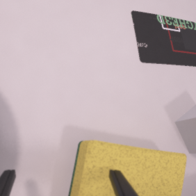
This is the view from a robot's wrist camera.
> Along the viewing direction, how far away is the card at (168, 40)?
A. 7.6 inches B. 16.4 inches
A. 7.6 inches
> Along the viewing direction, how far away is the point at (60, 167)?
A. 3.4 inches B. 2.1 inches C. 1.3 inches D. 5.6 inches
D. 5.6 inches
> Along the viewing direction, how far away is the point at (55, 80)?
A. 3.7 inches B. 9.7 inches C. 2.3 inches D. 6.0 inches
D. 6.0 inches
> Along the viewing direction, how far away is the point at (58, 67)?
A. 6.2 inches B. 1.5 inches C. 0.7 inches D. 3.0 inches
A. 6.2 inches
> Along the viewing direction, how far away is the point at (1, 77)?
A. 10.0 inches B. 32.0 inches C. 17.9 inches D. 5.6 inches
D. 5.6 inches
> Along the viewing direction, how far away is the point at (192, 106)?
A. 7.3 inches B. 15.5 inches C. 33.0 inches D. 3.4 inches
A. 7.3 inches
